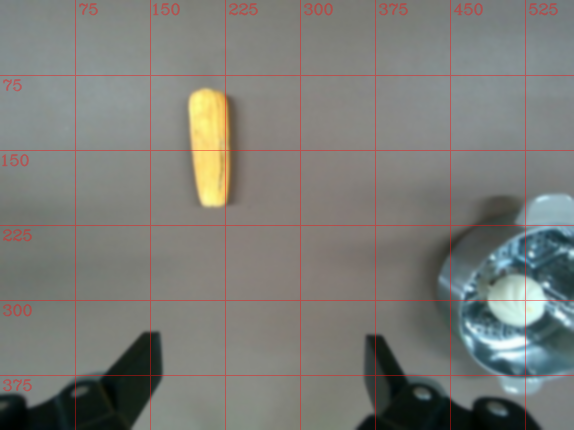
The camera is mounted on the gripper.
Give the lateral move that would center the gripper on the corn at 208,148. Left by 9.1 centimetres.
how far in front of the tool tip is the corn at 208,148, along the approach Approx. 30.4 centimetres.
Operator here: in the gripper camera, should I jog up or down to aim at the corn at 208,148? Up.
